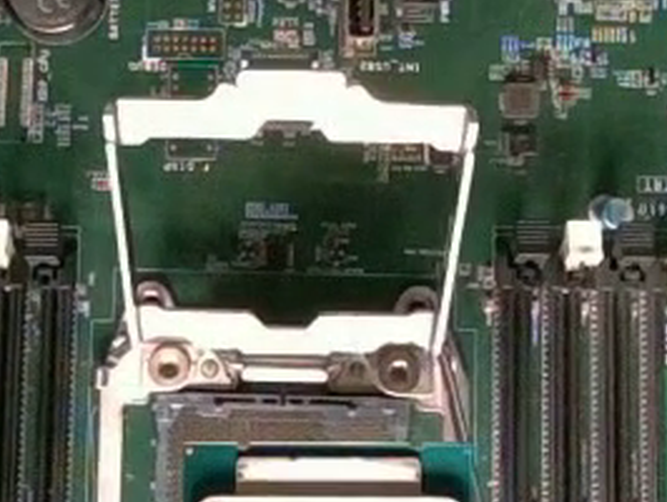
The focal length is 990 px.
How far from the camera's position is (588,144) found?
0.213 metres

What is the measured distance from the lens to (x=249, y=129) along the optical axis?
0.161 meters

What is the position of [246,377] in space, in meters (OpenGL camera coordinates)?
(-0.018, -0.025, -0.204)

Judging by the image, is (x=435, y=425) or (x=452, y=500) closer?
(x=452, y=500)

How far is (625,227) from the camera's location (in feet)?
0.651

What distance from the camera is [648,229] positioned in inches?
7.75

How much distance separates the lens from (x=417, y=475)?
6.10 inches

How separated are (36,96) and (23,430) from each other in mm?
70

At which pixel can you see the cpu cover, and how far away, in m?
[297, 111], 0.159 m

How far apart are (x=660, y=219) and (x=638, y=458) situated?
0.049 m

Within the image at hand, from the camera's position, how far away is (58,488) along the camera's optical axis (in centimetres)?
20.4

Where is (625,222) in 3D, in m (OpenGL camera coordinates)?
(0.058, 0.006, -0.204)

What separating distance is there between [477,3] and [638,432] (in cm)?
9.5

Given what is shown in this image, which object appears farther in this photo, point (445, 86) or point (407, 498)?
point (445, 86)

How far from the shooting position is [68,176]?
0.208 metres

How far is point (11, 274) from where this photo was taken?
0.200 meters
